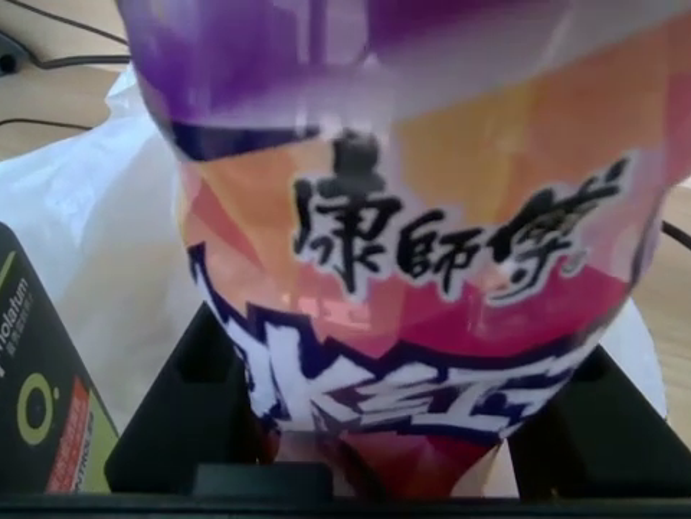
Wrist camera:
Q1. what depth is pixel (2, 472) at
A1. 9.1 cm.

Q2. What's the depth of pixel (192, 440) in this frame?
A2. 7.1 cm.

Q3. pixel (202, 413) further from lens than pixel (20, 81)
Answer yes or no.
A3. No.

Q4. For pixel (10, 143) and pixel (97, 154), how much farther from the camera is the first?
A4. 15.0 cm.

